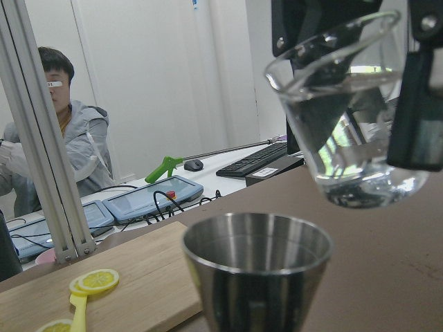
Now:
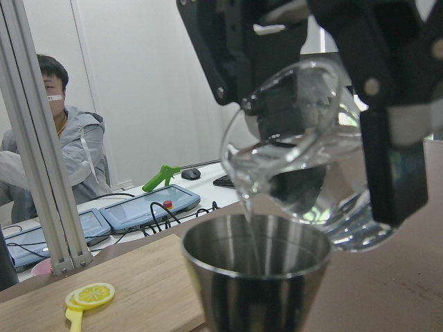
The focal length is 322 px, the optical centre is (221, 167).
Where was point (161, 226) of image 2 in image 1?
[165, 215]
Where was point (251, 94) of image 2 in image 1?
moved
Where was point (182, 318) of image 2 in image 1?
[187, 301]
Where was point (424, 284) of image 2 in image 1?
[433, 265]
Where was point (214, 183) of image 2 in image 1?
[217, 174]
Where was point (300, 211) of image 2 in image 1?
moved
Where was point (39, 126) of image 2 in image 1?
[39, 113]
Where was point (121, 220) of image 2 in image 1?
[124, 211]
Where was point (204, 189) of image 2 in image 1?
[207, 180]
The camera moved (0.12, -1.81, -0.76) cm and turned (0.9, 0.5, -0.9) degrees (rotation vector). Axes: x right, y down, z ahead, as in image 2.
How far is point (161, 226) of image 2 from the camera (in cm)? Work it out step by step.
Same point in image 1: (165, 215)
Lens distortion: small
Without the rotation = (165, 215) rotated by (-0.9, -0.5, 0.9) degrees = (161, 219)
Disparity in y = 219 − 226 = -7 px, too small to triangulate
Depth by eye ≈ 98.4 cm
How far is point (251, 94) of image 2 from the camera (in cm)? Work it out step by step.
Same point in image 1: it moved, so can't triangulate
Depth by eye ≈ 13.9 cm
